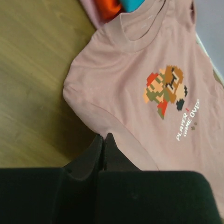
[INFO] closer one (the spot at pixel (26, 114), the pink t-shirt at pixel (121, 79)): the spot at pixel (26, 114)
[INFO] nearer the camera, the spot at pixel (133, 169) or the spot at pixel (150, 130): the spot at pixel (133, 169)
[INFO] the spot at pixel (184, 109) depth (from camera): 18.5 in
